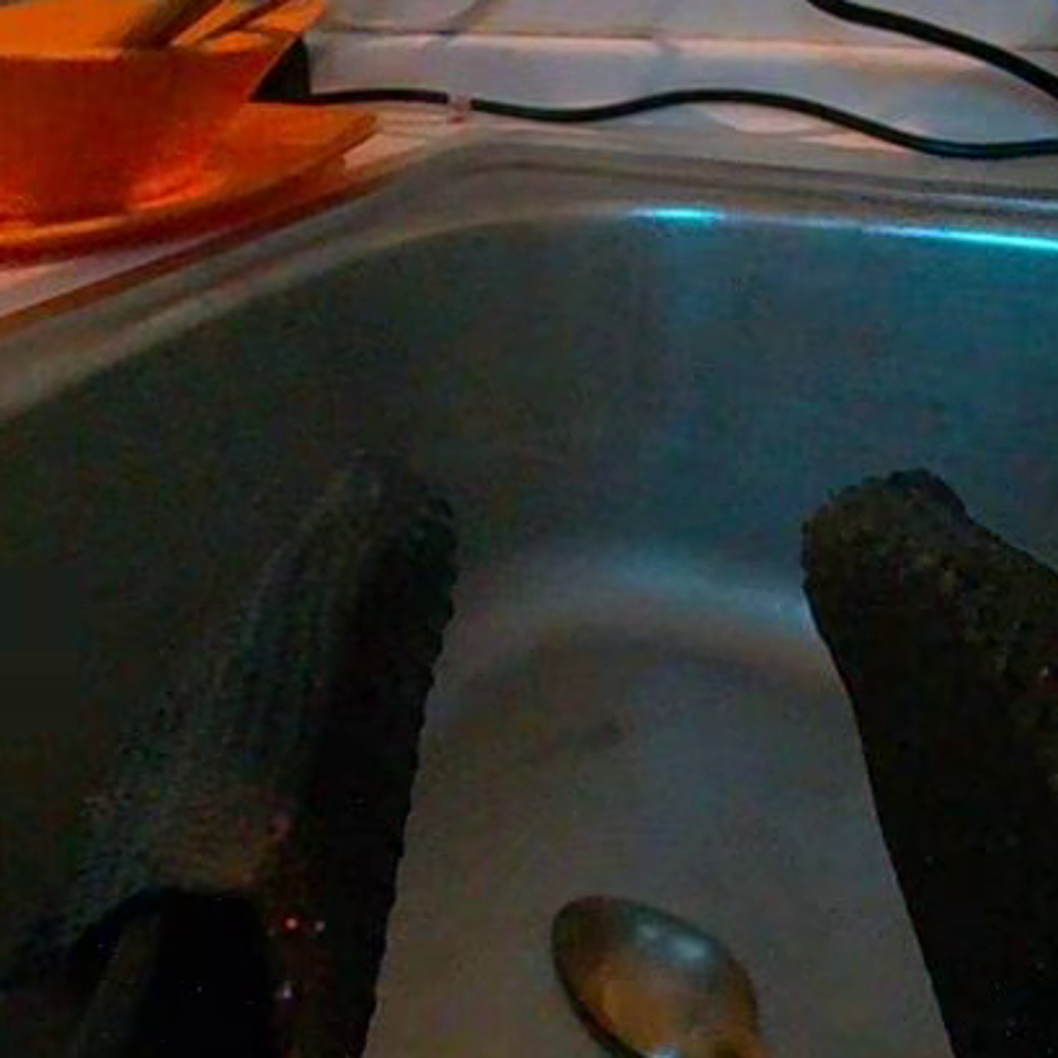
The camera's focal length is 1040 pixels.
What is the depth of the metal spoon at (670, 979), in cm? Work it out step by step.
Physical span ≈ 5.4 cm
Edge pixels: (558, 979), (749, 979)
Apparent span = 749 - 558 = 191 px
Distance from the camera = focal length * physical span / apparent span = 1040 * 5.4 / 191 = 29.4 cm
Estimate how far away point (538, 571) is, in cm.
38.9
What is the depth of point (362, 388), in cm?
33.4
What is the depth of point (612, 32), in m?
0.445
